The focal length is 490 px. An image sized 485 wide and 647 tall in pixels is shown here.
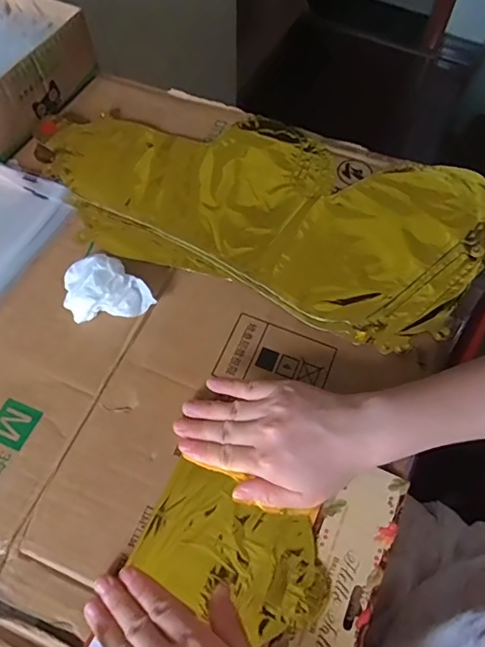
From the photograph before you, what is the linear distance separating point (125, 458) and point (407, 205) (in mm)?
361

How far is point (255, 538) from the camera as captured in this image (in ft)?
1.15

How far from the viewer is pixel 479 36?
7.104 ft

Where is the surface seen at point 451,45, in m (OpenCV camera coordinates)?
(0.960, -1.273, 2.258)

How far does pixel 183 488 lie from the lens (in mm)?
372

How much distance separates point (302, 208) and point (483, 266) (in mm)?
188

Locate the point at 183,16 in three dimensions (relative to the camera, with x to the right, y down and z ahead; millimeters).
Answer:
(-143, -751, 1228)

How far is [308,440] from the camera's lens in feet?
1.13

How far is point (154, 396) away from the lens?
15.93 inches

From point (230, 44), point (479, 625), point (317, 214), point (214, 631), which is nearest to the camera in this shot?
point (214, 631)

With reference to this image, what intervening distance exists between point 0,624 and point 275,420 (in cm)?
22.5

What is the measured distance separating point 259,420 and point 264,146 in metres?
0.32

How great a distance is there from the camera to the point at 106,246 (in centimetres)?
47.8

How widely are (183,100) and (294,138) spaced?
0.14 m

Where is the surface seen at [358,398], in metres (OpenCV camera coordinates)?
(0.086, 0.056, 0.364)

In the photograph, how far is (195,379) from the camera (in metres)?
0.41

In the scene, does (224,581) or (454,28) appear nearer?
(224,581)

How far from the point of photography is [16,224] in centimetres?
48.2

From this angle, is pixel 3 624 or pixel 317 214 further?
pixel 317 214

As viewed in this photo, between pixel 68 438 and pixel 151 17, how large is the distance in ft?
3.92

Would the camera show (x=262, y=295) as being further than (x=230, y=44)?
No

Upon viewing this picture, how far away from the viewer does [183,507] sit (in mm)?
364

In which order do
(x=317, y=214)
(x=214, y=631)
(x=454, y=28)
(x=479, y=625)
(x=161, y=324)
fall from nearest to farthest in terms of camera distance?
(x=214, y=631) < (x=479, y=625) < (x=161, y=324) < (x=317, y=214) < (x=454, y=28)
